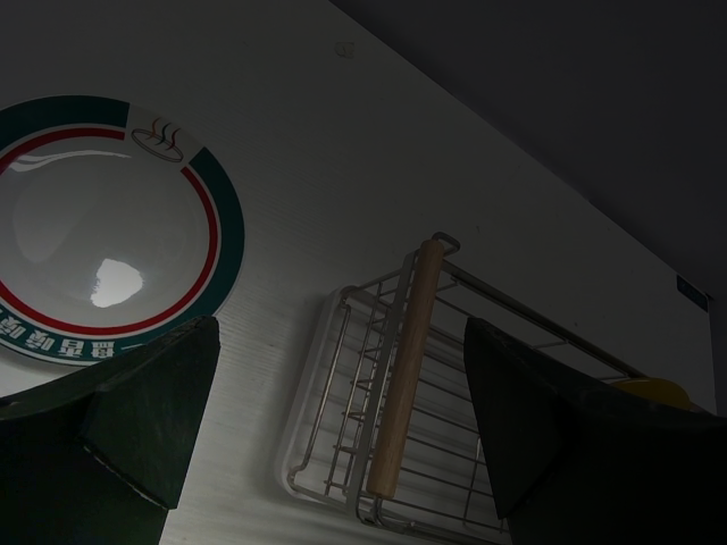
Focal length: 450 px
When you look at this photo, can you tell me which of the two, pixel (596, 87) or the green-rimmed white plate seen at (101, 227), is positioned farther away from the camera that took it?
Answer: Pixel (596, 87)
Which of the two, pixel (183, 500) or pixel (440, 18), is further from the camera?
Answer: Pixel (440, 18)
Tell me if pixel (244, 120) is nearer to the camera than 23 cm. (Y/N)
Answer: N
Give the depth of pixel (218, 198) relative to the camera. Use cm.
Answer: Roughly 36.8 cm
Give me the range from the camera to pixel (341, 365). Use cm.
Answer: Roughly 40.5 cm
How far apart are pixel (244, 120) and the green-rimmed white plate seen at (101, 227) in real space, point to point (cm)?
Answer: Roughly 16.9 cm
